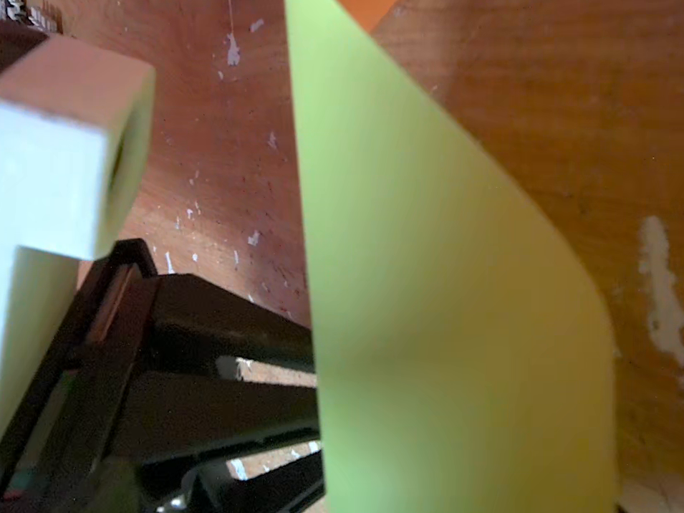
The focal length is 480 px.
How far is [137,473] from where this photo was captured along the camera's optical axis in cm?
12.6

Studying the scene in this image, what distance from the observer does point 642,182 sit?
0.279 ft

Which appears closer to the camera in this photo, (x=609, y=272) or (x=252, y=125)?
(x=609, y=272)

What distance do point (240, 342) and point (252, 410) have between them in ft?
0.073

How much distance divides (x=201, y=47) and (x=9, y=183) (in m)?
0.110

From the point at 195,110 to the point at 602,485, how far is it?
0.178 m

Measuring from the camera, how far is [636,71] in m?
0.082

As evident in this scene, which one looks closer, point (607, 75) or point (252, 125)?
point (607, 75)

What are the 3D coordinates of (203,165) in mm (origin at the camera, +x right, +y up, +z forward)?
(-58, 36, 196)

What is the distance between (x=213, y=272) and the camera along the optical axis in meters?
0.206

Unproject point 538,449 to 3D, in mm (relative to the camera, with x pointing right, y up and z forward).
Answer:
(25, -23, 66)

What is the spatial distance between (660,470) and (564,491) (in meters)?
0.041

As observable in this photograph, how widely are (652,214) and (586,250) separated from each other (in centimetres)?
1.3

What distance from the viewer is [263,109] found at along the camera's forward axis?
0.523 feet

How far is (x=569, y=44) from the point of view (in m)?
0.088

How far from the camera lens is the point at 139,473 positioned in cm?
12.6

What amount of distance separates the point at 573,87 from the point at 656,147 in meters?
0.018

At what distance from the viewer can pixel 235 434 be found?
130 millimetres

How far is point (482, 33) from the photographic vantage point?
99mm

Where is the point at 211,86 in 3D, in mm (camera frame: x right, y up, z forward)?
(-51, 62, 180)
